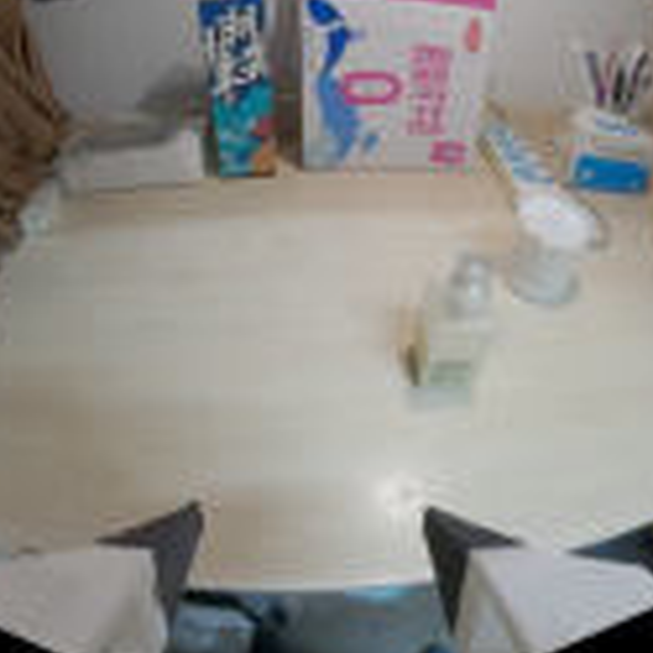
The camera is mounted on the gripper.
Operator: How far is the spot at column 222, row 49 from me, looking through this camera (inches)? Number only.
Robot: 16.3
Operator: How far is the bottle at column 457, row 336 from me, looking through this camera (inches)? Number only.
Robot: 11.6
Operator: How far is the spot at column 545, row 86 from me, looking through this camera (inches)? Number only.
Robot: 24.9
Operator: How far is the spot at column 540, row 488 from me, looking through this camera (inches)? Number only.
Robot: 11.2
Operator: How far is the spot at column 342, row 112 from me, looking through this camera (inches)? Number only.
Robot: 19.3
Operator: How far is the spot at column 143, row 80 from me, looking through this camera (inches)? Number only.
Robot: 23.2
